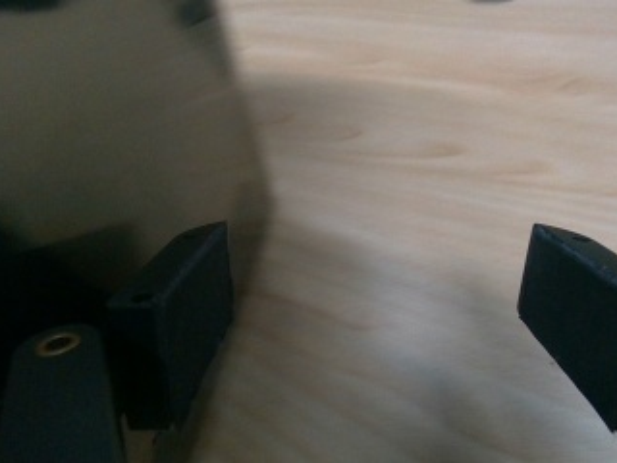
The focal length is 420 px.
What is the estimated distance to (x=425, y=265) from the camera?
0.501 ft

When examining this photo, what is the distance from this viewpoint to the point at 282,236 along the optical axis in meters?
0.177

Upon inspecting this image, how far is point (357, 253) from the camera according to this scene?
16.3 centimetres

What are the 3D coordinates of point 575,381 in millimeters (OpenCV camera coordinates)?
(52, 29, 78)

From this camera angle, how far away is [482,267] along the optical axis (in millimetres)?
147

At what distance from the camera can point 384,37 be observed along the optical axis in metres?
0.260

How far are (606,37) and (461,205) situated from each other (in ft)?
0.469

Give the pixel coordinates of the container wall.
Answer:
[72, 136]

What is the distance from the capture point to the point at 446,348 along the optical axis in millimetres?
132

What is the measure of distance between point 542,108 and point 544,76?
0.028 m

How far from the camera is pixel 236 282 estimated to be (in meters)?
0.168

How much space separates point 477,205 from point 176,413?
5.31 inches

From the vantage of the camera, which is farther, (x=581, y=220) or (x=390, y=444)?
(x=581, y=220)

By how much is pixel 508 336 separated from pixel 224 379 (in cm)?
9.4

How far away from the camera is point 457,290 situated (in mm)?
144

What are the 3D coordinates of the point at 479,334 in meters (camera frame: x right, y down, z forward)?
(0.055, 0.034, 0.133)

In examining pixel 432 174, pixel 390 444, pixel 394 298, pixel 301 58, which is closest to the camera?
pixel 390 444

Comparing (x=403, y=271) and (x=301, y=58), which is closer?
(x=403, y=271)
